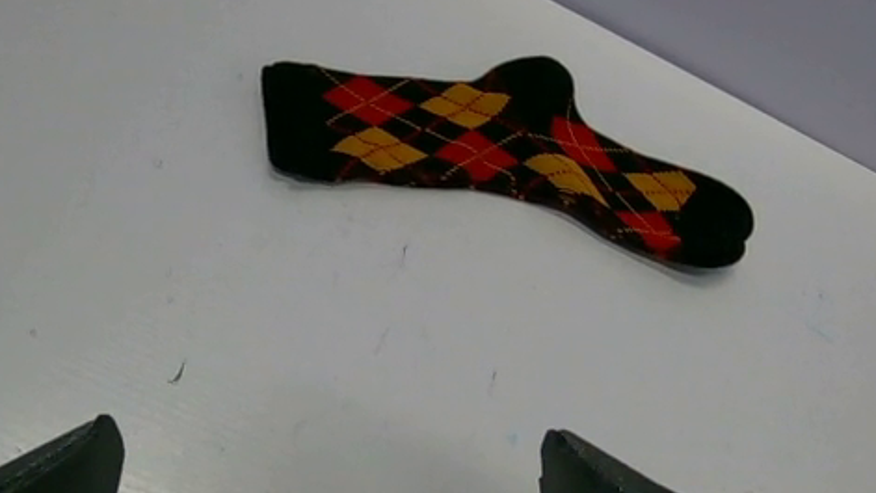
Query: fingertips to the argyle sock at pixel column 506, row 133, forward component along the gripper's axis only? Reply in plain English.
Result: 0.314 metres.
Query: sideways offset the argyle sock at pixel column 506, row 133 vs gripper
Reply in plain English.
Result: 0.094 metres right to line up with the argyle sock at pixel column 506, row 133.
